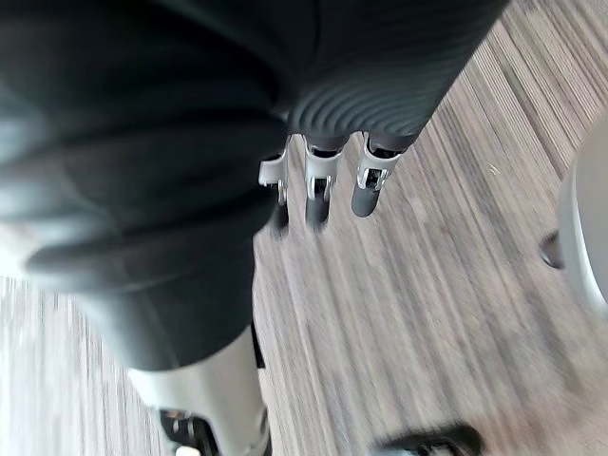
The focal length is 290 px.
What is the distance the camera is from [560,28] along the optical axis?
23.24 inches

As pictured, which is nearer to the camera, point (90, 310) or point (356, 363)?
point (90, 310)

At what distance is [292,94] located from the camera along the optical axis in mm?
65

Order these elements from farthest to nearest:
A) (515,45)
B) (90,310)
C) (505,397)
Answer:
(515,45), (505,397), (90,310)

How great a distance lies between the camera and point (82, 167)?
4.7cm

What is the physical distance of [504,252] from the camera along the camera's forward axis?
535 mm

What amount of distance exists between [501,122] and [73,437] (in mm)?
1403

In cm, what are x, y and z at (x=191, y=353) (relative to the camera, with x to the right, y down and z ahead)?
(-2.4, 2.6, 6.5)

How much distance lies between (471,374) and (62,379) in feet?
3.915

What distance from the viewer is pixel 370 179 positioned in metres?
0.154

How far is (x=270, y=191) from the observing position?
2.77 inches

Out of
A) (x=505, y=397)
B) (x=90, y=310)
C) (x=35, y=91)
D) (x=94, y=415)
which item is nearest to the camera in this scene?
(x=35, y=91)

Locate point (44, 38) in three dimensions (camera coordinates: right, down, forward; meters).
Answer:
(-0.035, -0.028, 0.039)

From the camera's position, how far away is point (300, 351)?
2.056 ft

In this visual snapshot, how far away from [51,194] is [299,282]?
0.620 metres

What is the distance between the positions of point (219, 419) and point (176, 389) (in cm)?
1.4

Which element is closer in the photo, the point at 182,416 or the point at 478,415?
the point at 182,416

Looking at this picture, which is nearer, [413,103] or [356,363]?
[413,103]

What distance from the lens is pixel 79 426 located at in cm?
84.9

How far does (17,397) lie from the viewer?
1.029 m

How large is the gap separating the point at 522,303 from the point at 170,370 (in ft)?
2.066

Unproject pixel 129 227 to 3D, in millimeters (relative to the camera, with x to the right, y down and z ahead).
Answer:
(-31, -2, 53)

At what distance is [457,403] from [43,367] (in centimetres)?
129.6
